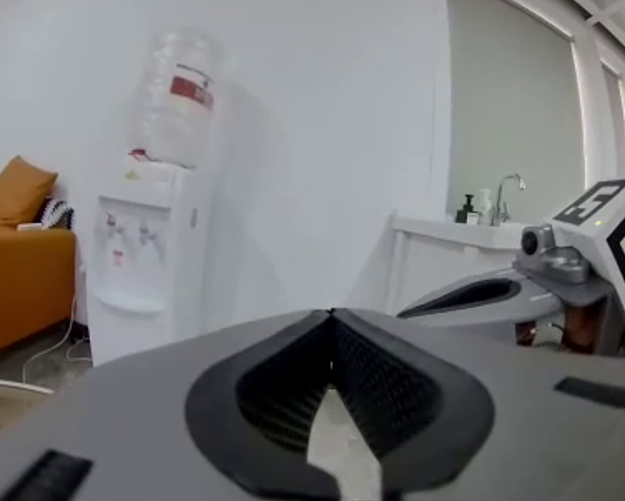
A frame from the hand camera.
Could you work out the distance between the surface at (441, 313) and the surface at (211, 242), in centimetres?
Approximately 97.8 cm
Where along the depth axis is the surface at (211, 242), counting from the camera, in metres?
Approximately 1.002 m
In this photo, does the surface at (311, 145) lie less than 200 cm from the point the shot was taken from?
Yes
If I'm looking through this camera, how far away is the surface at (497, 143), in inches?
Approximately 43.9 in
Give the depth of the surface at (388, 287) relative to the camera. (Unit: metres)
Approximately 1.074 m
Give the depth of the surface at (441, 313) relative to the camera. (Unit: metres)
Approximately 0.158 m
